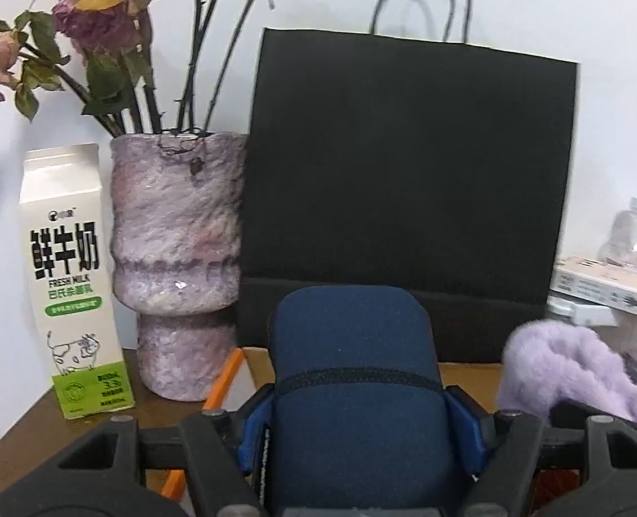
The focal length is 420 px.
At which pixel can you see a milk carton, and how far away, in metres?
[73,280], 0.297 metres

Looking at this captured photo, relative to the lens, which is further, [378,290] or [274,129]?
[274,129]

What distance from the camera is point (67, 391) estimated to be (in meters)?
0.308

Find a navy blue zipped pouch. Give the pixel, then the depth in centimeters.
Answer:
(354, 365), 13.4 centimeters

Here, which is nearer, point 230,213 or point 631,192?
point 230,213

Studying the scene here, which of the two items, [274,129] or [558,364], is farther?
[274,129]

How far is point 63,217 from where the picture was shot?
28.2 centimetres

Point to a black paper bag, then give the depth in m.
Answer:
(411, 185), 0.303 m

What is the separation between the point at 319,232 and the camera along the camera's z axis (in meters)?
0.318

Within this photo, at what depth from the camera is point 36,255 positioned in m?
0.276

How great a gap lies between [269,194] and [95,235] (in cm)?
14.3

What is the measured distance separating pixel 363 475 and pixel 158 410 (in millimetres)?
301

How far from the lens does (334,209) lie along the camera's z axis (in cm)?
31.3

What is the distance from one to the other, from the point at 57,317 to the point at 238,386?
16.2 cm

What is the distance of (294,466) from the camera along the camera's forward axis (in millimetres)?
110

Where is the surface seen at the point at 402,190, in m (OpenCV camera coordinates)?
(0.061, -0.051, 0.304)

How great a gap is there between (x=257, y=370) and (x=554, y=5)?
474mm

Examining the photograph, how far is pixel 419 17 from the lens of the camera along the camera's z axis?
366 millimetres

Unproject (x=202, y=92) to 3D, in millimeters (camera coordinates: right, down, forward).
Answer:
(-122, -171, 399)

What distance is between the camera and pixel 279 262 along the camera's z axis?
12.83 inches
